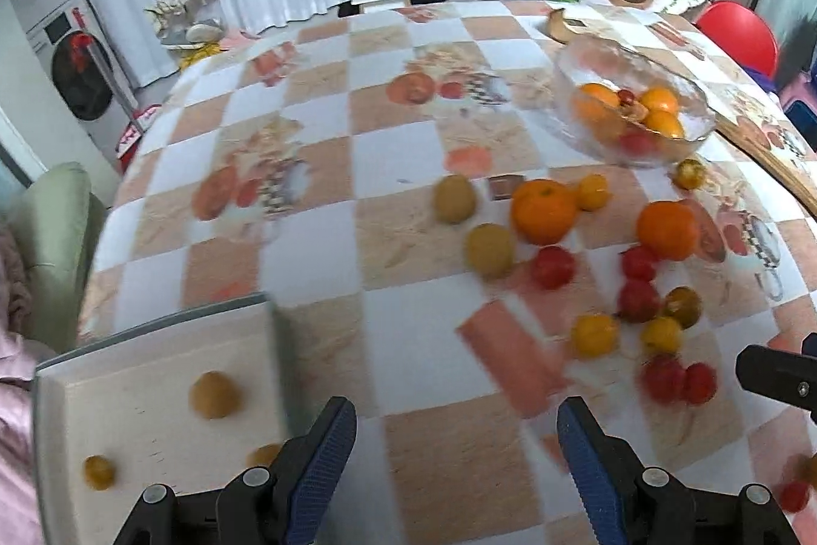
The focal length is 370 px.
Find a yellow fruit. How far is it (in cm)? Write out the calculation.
Pixel: (595, 335)
Endpoints: (595, 314), (595, 357)
Apparent span = 357 − 314 = 43 px
Physical span ≈ 2.1 cm
Depth = focal length × physical span / apparent span = 370 × 2.1 / 43 = 18.1 cm
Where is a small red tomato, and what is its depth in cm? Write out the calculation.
Pixel: (555, 267)
Endpoints: (553, 245), (553, 289)
Apparent span = 289 − 245 = 44 px
Physical span ≈ 2.2 cm
Depth = focal length × physical span / apparent span = 370 × 2.2 / 44 = 18.5 cm
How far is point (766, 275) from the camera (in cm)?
19.7
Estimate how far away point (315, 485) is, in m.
0.079
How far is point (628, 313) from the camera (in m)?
0.178
